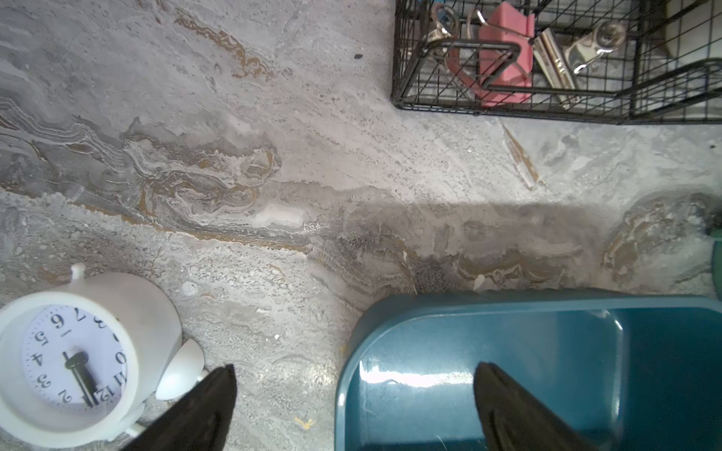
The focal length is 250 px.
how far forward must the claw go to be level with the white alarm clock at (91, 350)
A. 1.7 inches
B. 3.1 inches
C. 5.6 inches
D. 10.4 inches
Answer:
A
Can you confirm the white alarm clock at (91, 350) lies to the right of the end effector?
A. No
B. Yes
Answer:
A
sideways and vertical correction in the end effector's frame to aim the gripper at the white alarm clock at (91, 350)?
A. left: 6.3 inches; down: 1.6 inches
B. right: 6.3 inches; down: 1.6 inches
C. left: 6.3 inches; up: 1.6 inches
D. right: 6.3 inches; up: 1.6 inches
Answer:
A
